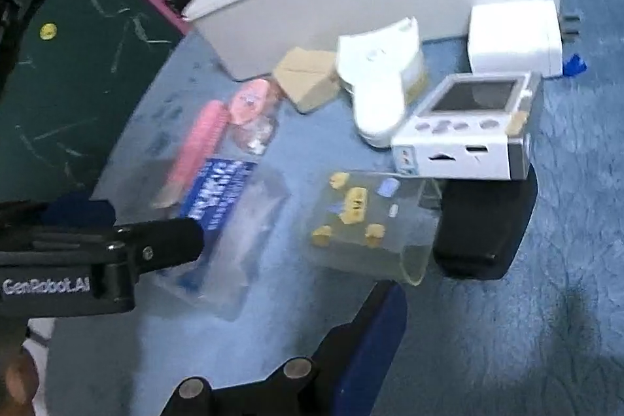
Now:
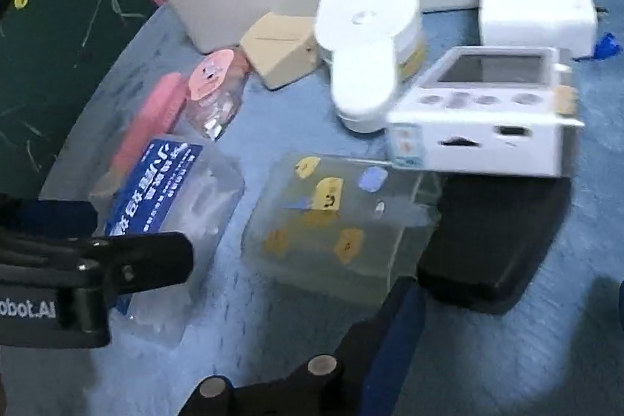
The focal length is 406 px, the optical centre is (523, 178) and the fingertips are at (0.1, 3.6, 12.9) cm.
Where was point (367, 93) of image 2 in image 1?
[382, 118]
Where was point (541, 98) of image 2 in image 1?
[499, 123]
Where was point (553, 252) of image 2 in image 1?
[524, 233]
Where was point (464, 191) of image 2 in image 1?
[457, 190]
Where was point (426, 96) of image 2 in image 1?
[419, 124]
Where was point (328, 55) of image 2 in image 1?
[349, 86]
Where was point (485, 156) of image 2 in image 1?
[460, 167]
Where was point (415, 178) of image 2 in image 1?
[419, 184]
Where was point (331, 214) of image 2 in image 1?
[359, 215]
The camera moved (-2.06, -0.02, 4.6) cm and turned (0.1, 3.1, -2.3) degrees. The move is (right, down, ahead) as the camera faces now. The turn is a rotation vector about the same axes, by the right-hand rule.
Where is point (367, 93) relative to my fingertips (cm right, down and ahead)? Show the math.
Same point in image 1: (382, 118)
Lens distortion: too large to triangulate
Depth by eye ≈ 14.9 cm
Right of the camera ≈ -6.1 cm
Down from the camera ≈ -3.3 cm
From the fingertips = (right, down, depth) - fingertips = (-6.1, -3.3, 14.9) - (0.1, 3.6, 12.9) = (-6.2, -6.9, 2.0) cm
Between the fingers? no
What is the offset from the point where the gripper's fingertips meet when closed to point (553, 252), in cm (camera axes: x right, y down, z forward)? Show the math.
Same point in image 1: (524, 233)
Lens distortion: small
With the camera's turn undone = (524, 233) rotated by (-0.1, -3.1, 2.3) degrees = (500, 233)
Disparity in x = 500 - 553 = -53 px
Pixels from centre = 500 - 523 = -23 px
Depth = (focal length * move right - pixels from centre * move ahead) / disparity = (406 * (-2.06) - (-23) * 4.6) / (-53) = (-836.36 - (-105.8)) / (-53) = -730.56 / (-53) = 13.8 cm
Right of the camera = (x - centre x) * depth / focal length = (553 - 523) * 13.8 / 406 = 1.0 cm
Down from the camera = (y - centre y) * depth / focal length = (252 - 178) * 13.8 / 406 = 2.5 cm
From the fingertips = (right, down, depth) - fingertips = (1.0, 2.5, 13.8) - (0.1, 3.6, 12.9) = (0.9, -1.1, 0.9) cm
Between the fingers? maybe
